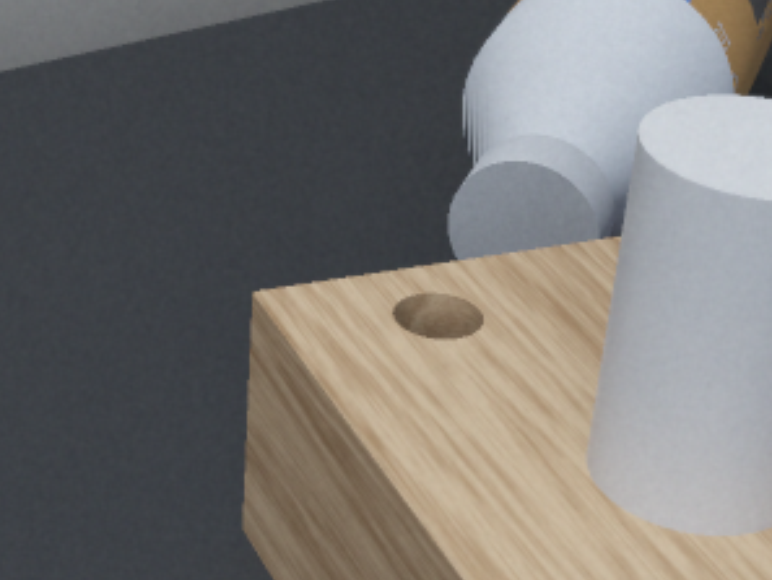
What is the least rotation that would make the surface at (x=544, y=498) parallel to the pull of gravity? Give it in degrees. approximately 90 degrees
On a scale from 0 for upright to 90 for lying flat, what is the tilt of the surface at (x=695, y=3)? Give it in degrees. approximately 56 degrees
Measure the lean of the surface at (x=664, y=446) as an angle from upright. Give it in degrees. approximately 0 degrees
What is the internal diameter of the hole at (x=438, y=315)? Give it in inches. approximately 0.6 inches
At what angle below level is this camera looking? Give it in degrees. approximately 29 degrees
